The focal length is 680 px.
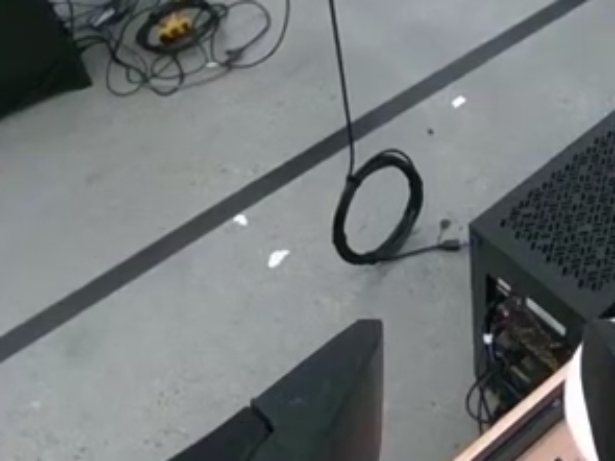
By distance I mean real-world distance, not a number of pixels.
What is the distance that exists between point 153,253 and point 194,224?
13.1 cm

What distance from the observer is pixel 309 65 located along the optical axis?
2.210m

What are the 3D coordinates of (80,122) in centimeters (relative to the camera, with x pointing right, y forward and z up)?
(-69.2, 225.7, 33.7)

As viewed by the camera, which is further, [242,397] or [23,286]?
[23,286]

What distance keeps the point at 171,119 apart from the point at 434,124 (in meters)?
0.812

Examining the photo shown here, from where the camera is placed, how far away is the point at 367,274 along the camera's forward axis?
1684 mm

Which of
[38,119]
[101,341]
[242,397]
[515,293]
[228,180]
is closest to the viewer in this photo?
[515,293]

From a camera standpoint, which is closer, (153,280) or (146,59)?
(153,280)

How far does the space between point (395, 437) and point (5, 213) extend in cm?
131.1

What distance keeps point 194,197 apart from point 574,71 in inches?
46.61

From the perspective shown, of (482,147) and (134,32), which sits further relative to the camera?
(134,32)

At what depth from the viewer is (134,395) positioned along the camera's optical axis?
1626 millimetres

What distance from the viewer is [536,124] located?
73.42 inches

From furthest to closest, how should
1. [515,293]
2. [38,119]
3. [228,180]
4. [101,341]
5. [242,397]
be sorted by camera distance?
[38,119]
[228,180]
[101,341]
[242,397]
[515,293]

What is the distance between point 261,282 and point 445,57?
0.952 metres

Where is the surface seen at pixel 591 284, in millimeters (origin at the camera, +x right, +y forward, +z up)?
(393, 886, -75)

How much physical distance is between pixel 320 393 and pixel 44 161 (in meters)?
2.249

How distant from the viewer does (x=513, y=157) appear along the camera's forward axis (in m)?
1.807

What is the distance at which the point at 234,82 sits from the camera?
2235mm

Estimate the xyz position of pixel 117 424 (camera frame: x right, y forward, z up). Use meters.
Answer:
(-0.412, 1.591, -0.433)

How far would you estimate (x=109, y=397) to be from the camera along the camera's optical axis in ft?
5.373

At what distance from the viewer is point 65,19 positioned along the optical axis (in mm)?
2416

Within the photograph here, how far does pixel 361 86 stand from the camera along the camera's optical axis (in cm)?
211.0
